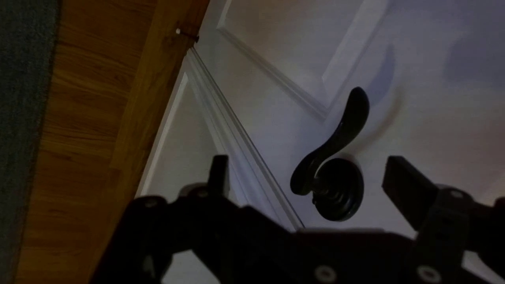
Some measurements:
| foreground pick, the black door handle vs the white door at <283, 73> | black door handle |
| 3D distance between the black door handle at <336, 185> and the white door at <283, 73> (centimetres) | 23.2 |
